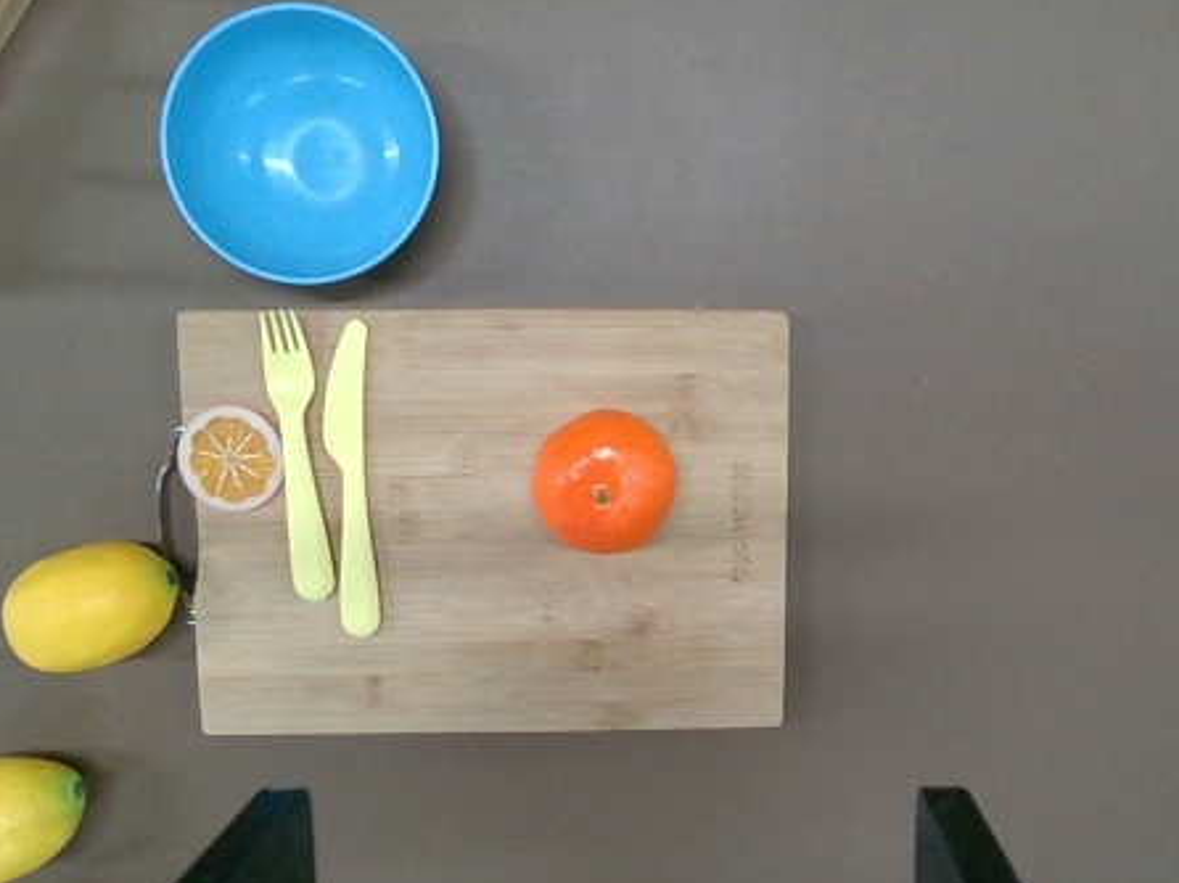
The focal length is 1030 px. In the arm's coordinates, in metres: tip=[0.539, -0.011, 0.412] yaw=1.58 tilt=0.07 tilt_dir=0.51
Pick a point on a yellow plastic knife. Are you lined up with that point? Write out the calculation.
Yellow plastic knife: at (342, 413)
Where the gripper would land: (637, 438)
Gap right in the image: about -0.159 m
Gap up in the image: about 0.010 m
Image right, in the arm's axes = (cos(yaw), sin(yaw)) = (cos(1.58), sin(1.58)) = (-0.009, 1.000)
Image up, in the arm's axes = (-sin(yaw), cos(yaw)) = (-1.000, -0.009)
Move = gap right * image right + gap up * image up = -0.159 * (-0.009, 1.000) + 0.010 * (-1.000, -0.009) = (-0.009, -0.159) m
New position = tip + move = (0.539, -0.011) + (-0.009, -0.159) = (0.530, -0.170) m
Length of the move = sqrt((-0.009)^2 + (-0.159)^2) = 0.159 m
Lined up (within 0.02 m)? 0.159 >= 0.02, so no
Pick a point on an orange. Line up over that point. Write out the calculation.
Orange: at (606, 477)
Where the gripper would land: (637, 438)
Gap right in the image: about -0.015 m
Gap up in the image: about -0.017 m
Image right, in the arm's axes = (cos(yaw), sin(yaw)) = (cos(1.58), sin(1.58)) = (-0.009, 1.000)
Image up, in the arm's axes = (-sin(yaw), cos(yaw)) = (-1.000, -0.009)
Move = gap right * image right + gap up * image up = -0.015 * (-0.009, 1.000) + (-0.017) * (-1.000, -0.009) = (0.017, -0.015) m
New position = tip + move = (0.539, -0.011) + (0.017, -0.015) = (0.556, -0.026) m
Length of the move = sqrt(0.017^2 + (-0.015)^2) = 0.023 m
Lined up before moving (within 0.02 m)? 0.023 >= 0.02, so no
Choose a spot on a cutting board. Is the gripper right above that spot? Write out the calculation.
Cutting board: at (511, 630)
Where the gripper would land: (637, 438)
Gap right in the image: about -0.074 m
Gap up in the image: about -0.114 m
Image right, in the arm's axes = (cos(yaw), sin(yaw)) = (cos(1.58), sin(1.58)) = (-0.009, 1.000)
Image up, in the arm's axes = (-sin(yaw), cos(yaw)) = (-1.000, -0.009)
Move = gap right * image right + gap up * image up = -0.074 * (-0.009, 1.000) + (-0.114) * (-1.000, -0.009) = (0.115, -0.073) m
New position = tip + move = (0.539, -0.011) + (0.115, -0.073) = (0.654, -0.084) m
Length of the move = sqrt(0.115^2 + (-0.073)^2) = 0.136 m
Lined up (within 0.02 m)? 0.136 >= 0.02, so no
